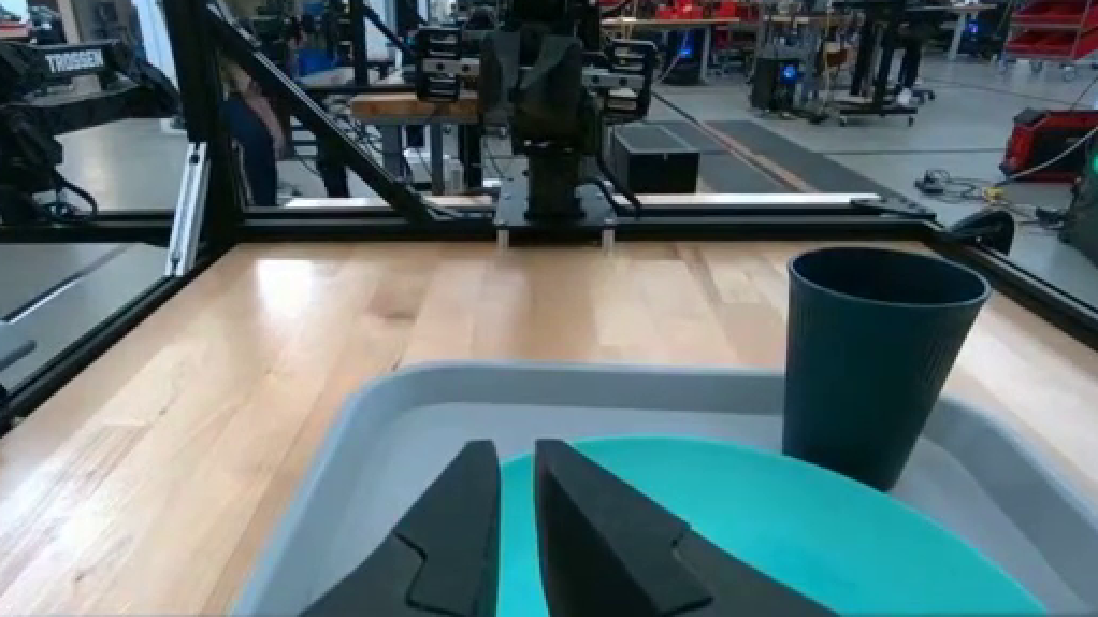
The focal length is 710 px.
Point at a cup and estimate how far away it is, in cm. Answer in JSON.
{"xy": [884, 308], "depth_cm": 29.2}
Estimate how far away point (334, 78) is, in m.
2.11
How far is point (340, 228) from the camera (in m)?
0.74
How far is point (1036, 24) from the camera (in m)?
4.34
